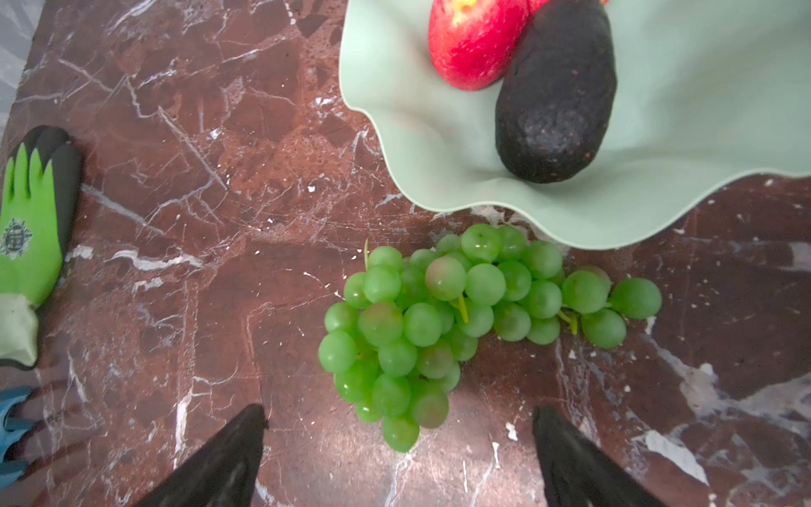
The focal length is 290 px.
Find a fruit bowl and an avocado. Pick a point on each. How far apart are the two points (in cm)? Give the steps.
Fruit bowl: at (711, 118), depth ≈ 13.3 cm
Avocado: at (556, 97), depth ≈ 13.0 cm
Offset across the image ≈ 7.4 cm
Depth offset = 13.3 - 13.0 = 0.3 cm
Distance = sqrt(offset across the image^2 + depth offset^2) = sqrt(7.4^2 + 0.3^2) = 7.4 cm
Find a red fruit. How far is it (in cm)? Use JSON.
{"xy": [474, 28], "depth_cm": 15.1}
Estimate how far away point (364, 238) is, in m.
0.205
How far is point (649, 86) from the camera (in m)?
0.162
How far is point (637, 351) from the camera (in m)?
0.150
